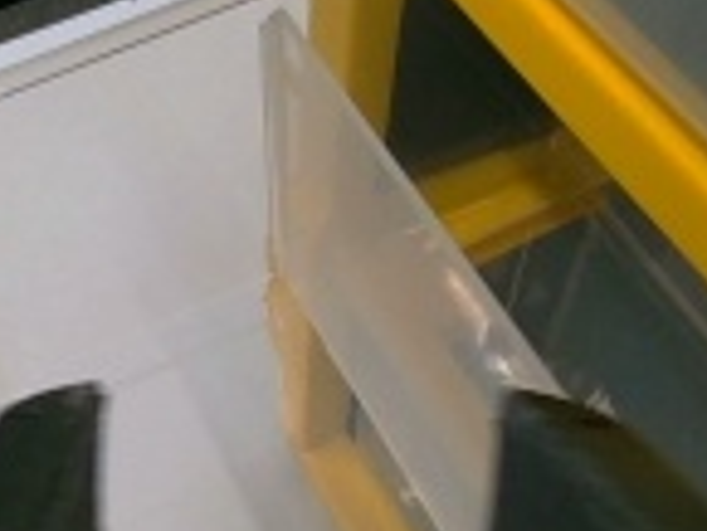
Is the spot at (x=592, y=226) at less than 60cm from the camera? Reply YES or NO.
YES.
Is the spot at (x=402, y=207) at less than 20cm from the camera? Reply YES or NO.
YES.
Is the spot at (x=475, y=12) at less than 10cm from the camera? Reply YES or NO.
NO.
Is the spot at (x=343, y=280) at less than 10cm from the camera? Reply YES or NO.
NO.
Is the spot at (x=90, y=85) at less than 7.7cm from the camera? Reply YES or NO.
NO.
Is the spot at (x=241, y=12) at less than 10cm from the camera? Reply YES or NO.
NO.
